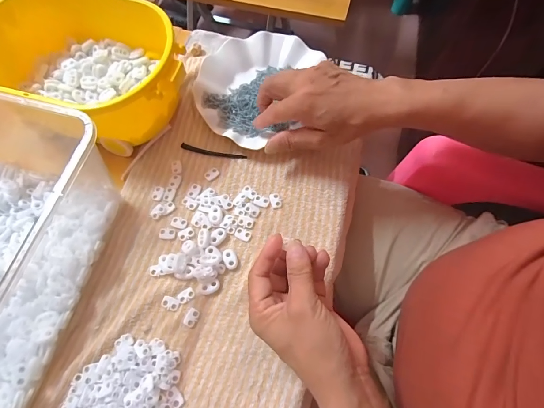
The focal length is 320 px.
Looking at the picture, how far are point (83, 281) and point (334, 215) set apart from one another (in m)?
0.284

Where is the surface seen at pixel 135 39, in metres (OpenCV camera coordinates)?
(-0.186, -0.222, 0.428)

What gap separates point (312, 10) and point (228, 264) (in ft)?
1.416

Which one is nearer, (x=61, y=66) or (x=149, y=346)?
(x=149, y=346)

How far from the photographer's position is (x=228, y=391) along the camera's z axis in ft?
1.021

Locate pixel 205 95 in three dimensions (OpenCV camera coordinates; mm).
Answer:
(-87, -141, 418)

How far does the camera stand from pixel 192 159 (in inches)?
16.01

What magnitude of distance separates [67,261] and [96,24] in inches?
12.34

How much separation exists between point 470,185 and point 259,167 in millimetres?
276

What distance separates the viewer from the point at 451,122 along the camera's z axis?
352mm

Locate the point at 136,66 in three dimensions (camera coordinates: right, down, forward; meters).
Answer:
(-0.178, -0.180, 0.414)

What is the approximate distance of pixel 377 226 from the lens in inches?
17.36

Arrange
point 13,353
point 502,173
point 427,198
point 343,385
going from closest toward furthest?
point 343,385 → point 13,353 → point 502,173 → point 427,198

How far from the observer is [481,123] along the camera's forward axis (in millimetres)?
347

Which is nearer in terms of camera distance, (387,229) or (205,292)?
(205,292)

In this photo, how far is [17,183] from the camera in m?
0.363

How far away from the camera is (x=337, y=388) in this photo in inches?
9.60

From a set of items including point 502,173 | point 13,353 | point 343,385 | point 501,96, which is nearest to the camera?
point 343,385

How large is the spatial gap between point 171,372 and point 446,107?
0.383 m

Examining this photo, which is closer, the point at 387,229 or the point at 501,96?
the point at 501,96

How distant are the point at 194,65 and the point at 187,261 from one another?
28.7 cm

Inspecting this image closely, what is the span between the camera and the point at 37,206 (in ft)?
1.176

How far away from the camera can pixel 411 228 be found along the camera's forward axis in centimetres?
45.0
